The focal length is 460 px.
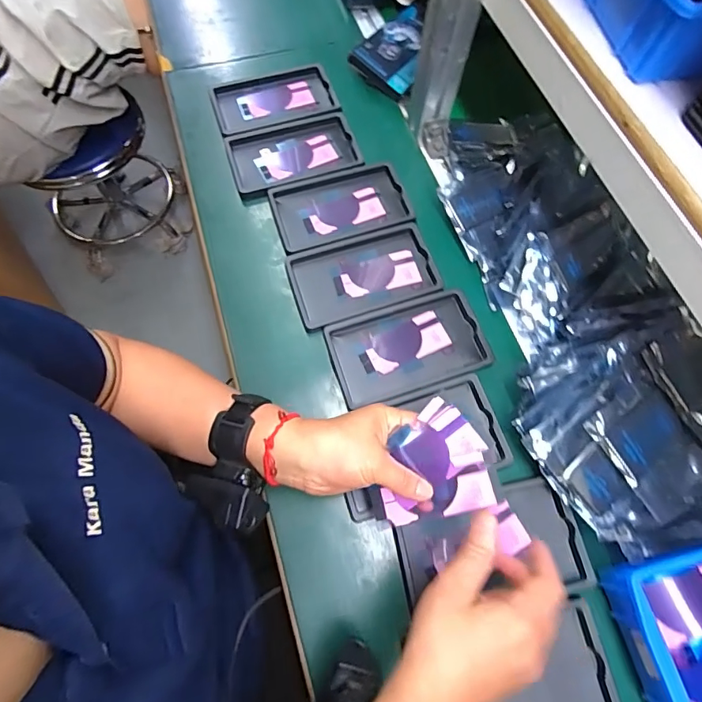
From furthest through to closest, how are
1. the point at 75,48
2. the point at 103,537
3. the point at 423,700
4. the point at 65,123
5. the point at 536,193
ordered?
the point at 65,123
the point at 75,48
the point at 536,193
the point at 423,700
the point at 103,537

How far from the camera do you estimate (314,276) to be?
51.5cm

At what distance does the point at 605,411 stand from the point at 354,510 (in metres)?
0.239

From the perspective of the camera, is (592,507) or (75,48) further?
(75,48)

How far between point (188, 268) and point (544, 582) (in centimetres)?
124.2

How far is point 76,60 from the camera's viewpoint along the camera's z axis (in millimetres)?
700

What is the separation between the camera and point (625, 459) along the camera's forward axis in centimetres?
39.5

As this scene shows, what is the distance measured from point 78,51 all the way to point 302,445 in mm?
759

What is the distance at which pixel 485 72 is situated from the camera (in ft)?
2.279

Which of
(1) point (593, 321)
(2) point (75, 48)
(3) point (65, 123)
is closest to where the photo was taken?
(1) point (593, 321)

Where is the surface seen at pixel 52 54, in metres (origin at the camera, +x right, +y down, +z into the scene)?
(-0.474, -0.473, 0.683)

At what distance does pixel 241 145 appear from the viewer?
0.563 metres

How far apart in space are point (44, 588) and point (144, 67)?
872mm

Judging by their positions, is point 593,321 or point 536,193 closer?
point 593,321

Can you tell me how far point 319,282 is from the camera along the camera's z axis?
0.512 metres

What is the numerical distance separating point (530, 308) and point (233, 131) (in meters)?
0.430

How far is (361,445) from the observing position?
0.363m

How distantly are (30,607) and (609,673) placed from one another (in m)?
0.422

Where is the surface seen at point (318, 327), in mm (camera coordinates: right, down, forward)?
(-35, -28, 487)

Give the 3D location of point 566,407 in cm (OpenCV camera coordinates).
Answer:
(19.5, 4.8, 42.1)

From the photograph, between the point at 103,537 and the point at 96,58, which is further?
the point at 96,58

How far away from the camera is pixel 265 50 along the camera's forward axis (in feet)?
2.046

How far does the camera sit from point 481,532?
0.339m
